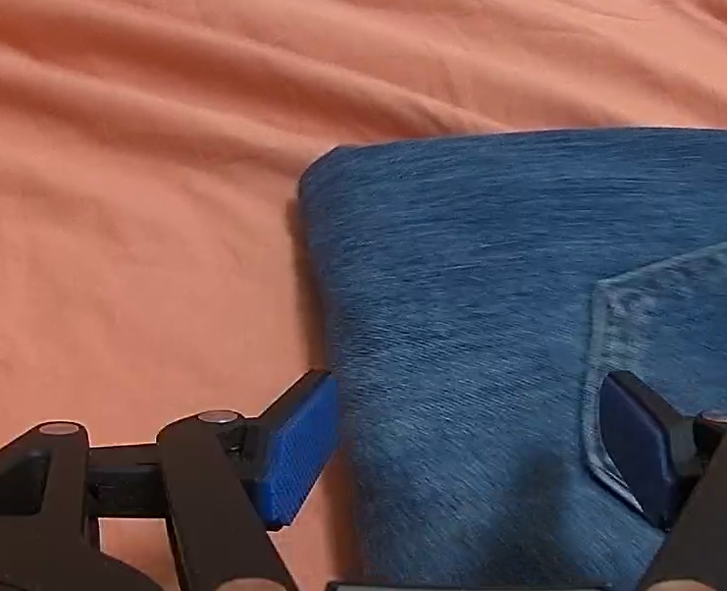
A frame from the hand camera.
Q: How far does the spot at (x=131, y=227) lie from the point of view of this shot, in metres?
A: 0.24 m.
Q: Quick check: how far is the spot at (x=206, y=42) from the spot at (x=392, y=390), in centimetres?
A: 17 cm.
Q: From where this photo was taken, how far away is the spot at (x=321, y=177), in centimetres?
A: 25 cm.
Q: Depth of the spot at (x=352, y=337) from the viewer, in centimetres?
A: 21 cm.
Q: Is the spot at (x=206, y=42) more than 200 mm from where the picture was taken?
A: Yes.
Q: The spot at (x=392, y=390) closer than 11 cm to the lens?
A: No.
